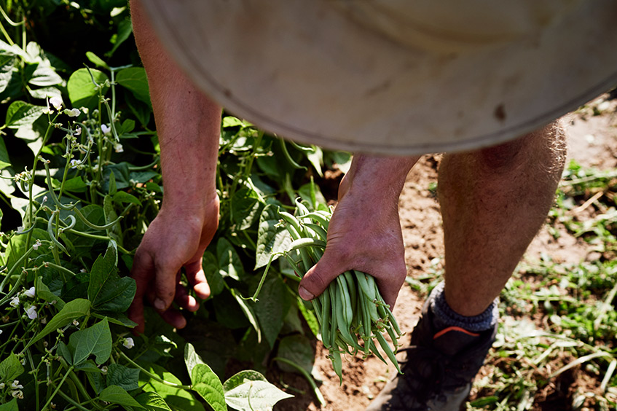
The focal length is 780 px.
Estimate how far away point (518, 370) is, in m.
1.008
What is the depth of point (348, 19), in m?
0.446
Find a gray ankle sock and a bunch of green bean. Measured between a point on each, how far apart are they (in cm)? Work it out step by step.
Gray ankle sock: at (457, 319), depth ≈ 88.3 cm
Bunch of green bean: at (343, 294), depth ≈ 69.7 cm
Gap across the image ≈ 16.4 cm
Depth gap = 88.3 - 69.7 = 18.6 cm
Distance = √(gap across the image² + depth gap²) = √(16.4² + 18.6²) = 24.8 cm
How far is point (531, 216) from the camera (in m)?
0.797
